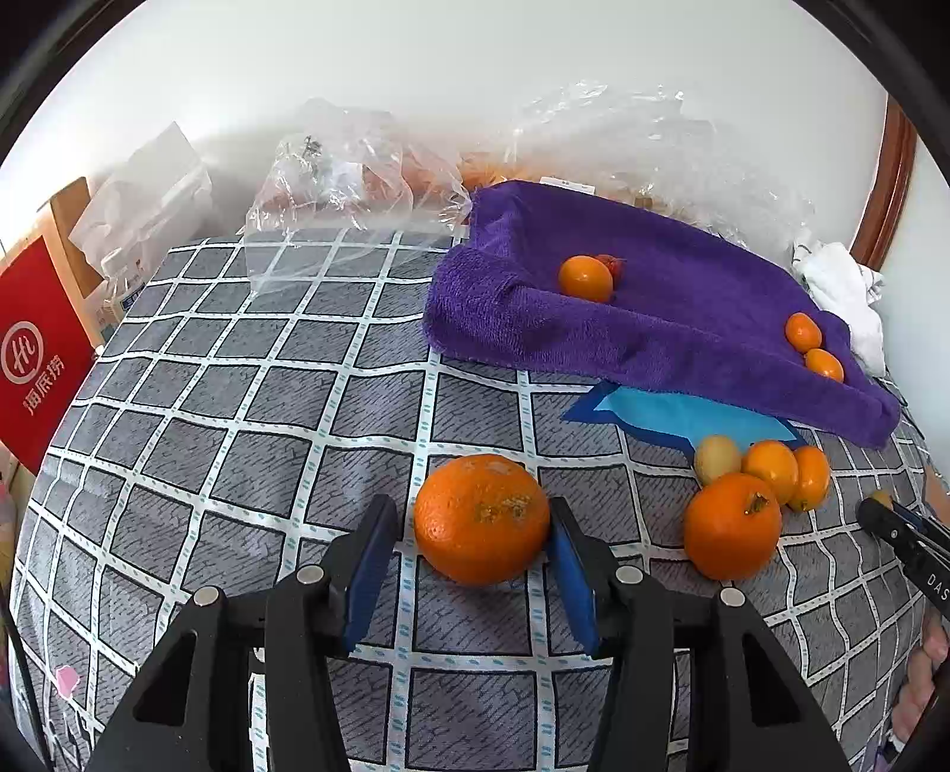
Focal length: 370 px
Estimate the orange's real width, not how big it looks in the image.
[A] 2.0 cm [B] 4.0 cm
[B] 4.0 cm

